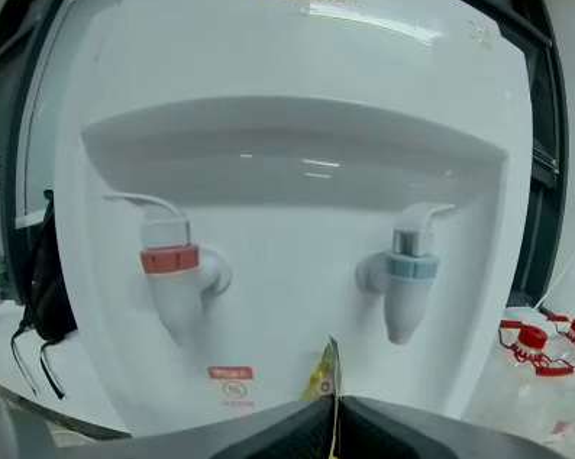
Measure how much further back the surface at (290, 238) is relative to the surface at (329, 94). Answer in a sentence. Depth-wise, the surface at (290, 238) exceeds the surface at (329, 94) by 0.040 m.
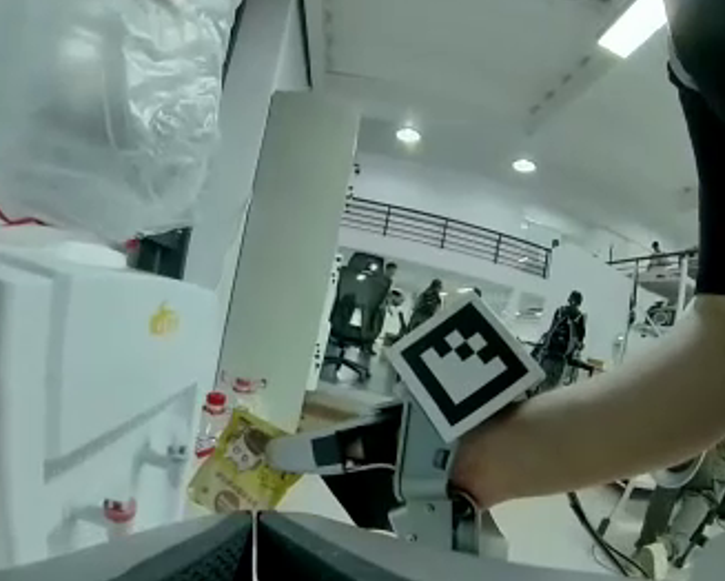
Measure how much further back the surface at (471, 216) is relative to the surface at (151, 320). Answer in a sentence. Depth-wise, the surface at (471, 216) exceeds the surface at (151, 320) by 6.213 m.
